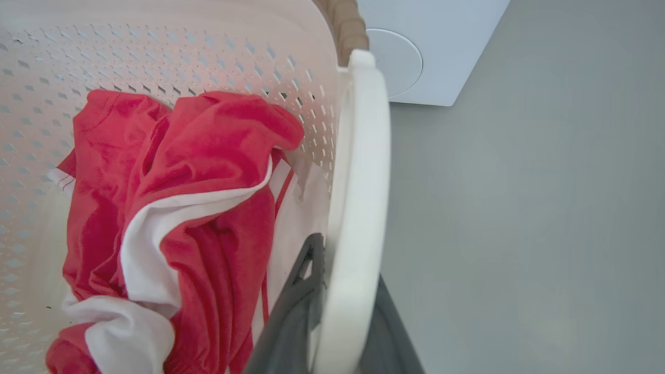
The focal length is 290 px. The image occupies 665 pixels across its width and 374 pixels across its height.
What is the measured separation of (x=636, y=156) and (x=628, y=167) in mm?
11

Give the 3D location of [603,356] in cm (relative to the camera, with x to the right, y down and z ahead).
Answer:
(17.3, 10.8, 17.8)

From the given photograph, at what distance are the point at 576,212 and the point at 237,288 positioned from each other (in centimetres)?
22.5

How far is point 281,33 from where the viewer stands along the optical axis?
12.7 cm

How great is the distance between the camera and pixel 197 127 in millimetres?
142

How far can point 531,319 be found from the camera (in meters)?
0.19

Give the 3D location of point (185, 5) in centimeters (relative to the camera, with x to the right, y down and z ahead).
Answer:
(-6.7, -8.3, 12.9)

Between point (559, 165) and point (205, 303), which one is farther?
point (559, 165)

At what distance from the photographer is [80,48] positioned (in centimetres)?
16.0

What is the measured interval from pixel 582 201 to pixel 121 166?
30.6cm

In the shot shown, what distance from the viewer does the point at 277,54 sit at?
138 millimetres

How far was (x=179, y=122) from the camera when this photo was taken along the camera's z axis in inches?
6.13

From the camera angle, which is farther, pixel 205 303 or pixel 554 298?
pixel 554 298

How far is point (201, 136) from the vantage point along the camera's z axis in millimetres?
141

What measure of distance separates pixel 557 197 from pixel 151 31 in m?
0.27

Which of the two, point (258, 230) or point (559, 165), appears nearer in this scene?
point (258, 230)

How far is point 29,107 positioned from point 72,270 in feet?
0.37

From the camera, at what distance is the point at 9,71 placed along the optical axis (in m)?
0.16

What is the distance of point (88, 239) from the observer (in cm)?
16.3

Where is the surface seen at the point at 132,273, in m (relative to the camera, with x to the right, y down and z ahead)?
(-0.091, 0.039, 0.129)

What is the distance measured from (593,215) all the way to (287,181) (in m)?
0.21
